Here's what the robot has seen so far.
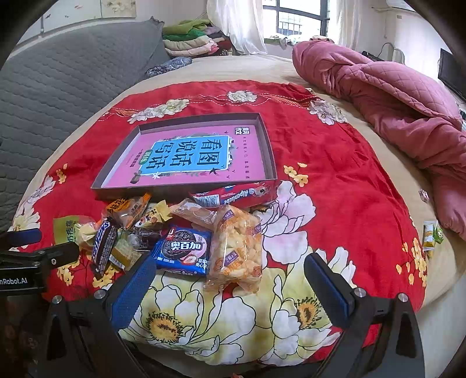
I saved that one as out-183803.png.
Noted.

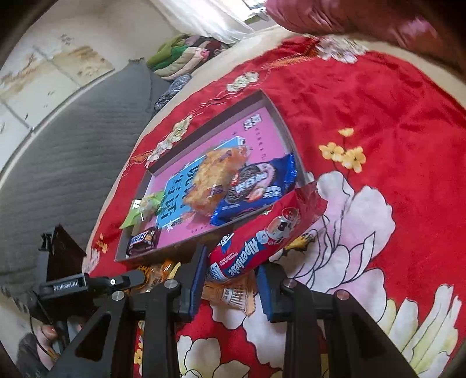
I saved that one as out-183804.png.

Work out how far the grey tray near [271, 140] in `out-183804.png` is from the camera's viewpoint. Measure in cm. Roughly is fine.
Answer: The camera is 21 centimetres from the grey tray near [271, 140] in `out-183804.png`.
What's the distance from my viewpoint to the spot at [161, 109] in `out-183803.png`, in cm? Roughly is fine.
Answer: 47 centimetres or so.
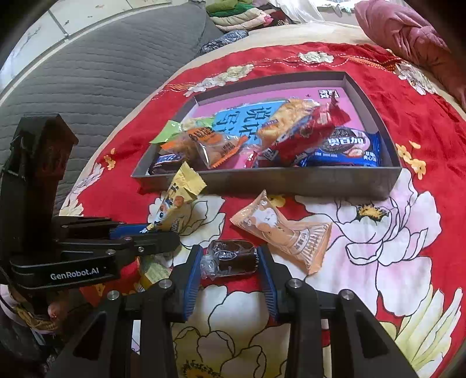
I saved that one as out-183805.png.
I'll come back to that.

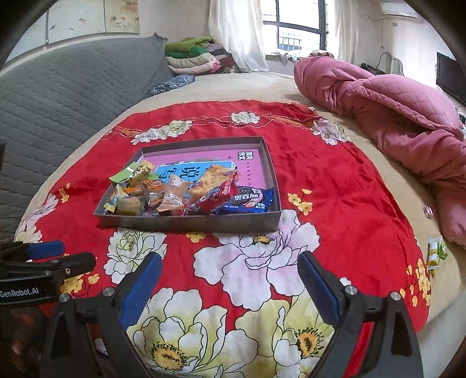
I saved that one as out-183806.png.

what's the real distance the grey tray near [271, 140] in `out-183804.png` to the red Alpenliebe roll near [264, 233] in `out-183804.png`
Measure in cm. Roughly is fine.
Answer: Looks like 15 centimetres.
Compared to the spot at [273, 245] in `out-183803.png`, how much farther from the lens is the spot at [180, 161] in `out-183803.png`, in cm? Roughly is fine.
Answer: Estimated 10 centimetres.
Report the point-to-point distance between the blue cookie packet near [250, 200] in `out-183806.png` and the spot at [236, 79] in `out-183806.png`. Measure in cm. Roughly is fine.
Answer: Around 130 centimetres.
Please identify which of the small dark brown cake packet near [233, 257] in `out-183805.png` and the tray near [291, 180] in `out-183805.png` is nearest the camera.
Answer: It looks like the small dark brown cake packet is nearer.
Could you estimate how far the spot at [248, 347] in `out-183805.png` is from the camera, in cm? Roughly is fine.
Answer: It's about 9 centimetres away.
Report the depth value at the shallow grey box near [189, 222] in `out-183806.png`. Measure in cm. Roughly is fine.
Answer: It's 23 centimetres away.
